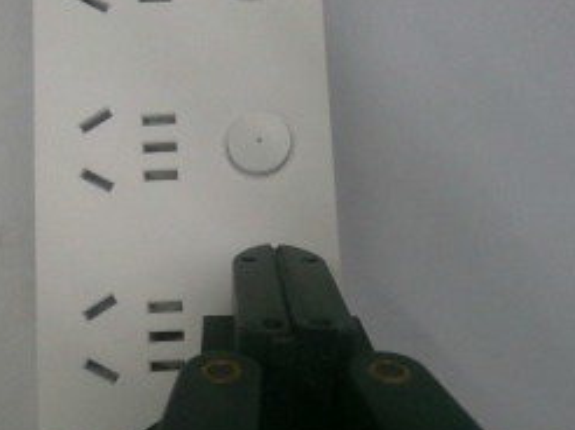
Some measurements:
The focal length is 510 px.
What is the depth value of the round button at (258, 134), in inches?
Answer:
Estimated at 4.5 inches.
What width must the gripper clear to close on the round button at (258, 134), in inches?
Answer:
Around 0.6 inches, I'd say.
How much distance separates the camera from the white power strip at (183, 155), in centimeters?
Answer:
Roughly 11.4 centimeters from the viewpoint.
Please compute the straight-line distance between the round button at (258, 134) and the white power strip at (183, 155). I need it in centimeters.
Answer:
1.7 centimeters or so.
